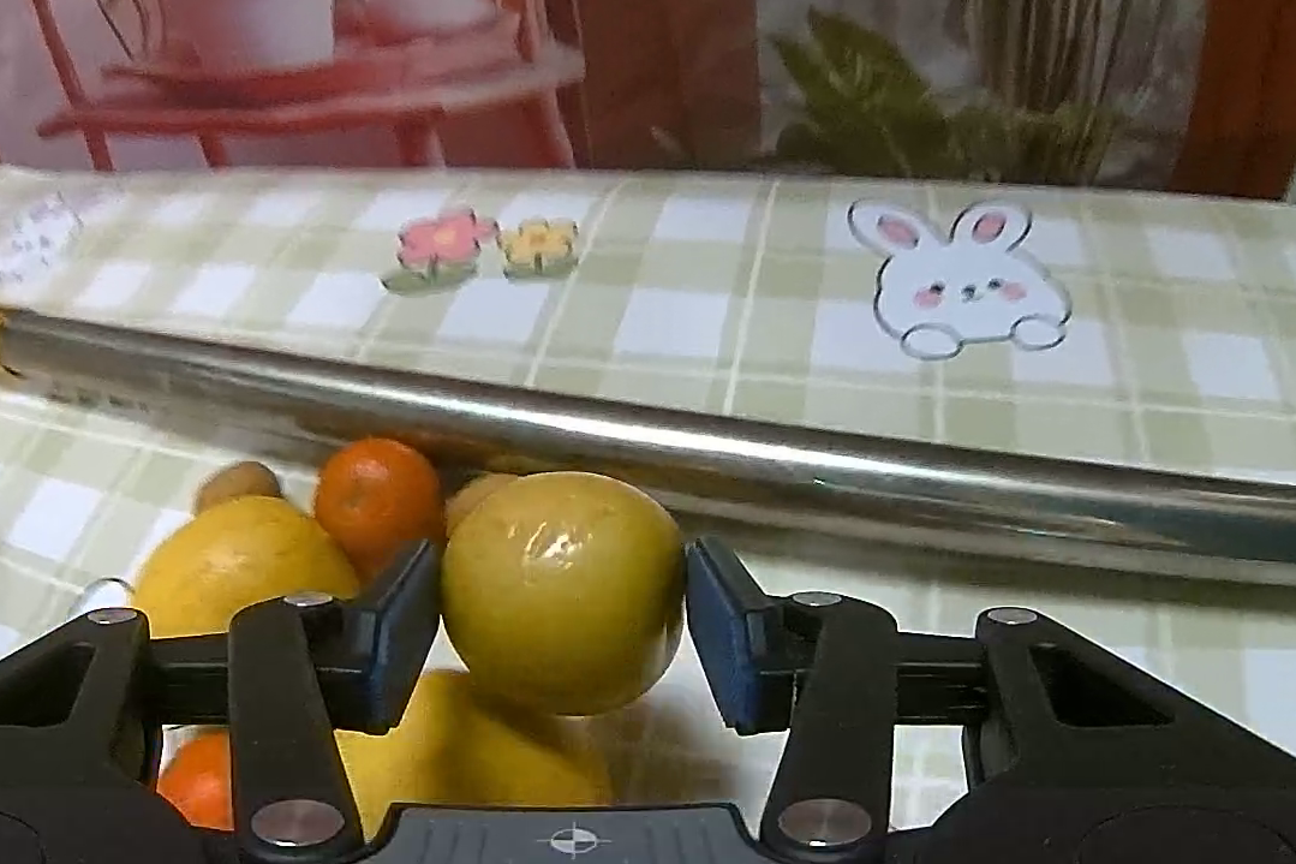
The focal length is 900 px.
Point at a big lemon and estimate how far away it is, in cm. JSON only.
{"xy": [560, 570], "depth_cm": 13.0}
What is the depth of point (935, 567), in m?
0.222
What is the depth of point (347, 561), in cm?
22.2
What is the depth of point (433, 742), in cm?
16.0
